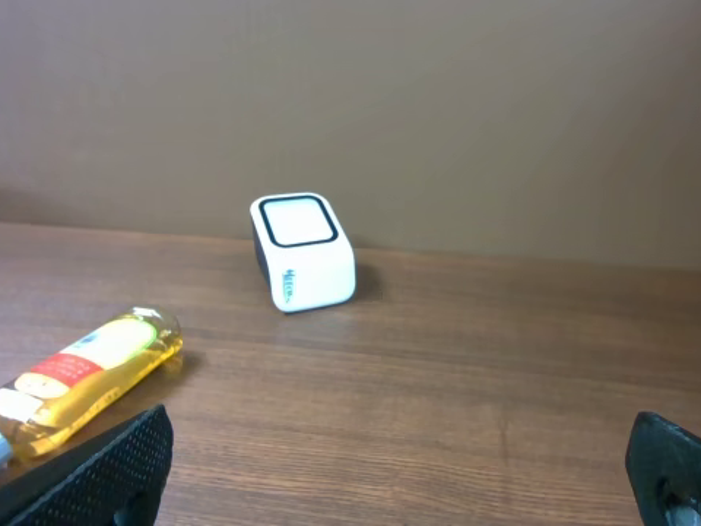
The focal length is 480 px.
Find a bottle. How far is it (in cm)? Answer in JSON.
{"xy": [43, 406], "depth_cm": 29.9}
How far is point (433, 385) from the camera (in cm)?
39.3
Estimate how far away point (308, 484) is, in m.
0.299
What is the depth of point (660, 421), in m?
0.085
